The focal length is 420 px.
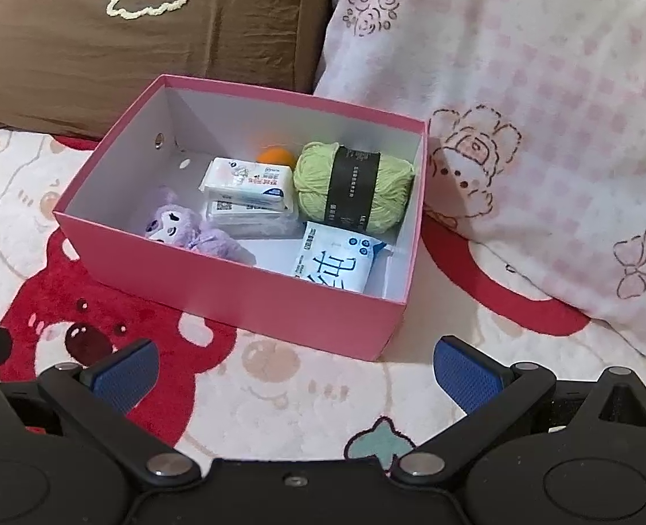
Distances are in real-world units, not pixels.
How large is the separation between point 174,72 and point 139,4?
4.30 inches

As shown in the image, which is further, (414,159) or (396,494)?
(414,159)

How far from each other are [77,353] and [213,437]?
14.3cm

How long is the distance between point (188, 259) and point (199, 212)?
0.494 ft

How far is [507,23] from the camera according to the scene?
311 millimetres

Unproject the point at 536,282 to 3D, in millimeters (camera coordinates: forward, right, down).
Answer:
(403, 222, 22)

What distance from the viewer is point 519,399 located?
75 millimetres

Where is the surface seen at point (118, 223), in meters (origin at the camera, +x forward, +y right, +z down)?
(0.387, -0.201, -0.038)

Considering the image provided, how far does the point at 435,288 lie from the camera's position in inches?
15.59

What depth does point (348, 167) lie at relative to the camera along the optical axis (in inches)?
15.04

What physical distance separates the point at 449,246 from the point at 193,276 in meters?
0.258

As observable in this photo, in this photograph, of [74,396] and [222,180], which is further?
[222,180]

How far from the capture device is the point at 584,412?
0.069 meters

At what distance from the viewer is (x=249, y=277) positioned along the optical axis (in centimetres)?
28.3

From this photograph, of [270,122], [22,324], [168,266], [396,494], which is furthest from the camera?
[270,122]

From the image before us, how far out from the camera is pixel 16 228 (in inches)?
15.61

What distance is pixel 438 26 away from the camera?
1.101 feet

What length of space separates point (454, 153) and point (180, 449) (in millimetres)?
356

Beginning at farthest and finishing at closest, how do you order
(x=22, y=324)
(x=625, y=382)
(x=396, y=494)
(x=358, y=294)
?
(x=22, y=324)
(x=358, y=294)
(x=625, y=382)
(x=396, y=494)

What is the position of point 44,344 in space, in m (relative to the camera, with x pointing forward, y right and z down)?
(0.321, -0.249, 0.077)

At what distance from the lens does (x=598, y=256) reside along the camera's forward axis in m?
0.358

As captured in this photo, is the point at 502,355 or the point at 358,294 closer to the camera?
the point at 358,294

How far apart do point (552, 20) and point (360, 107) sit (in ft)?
0.666
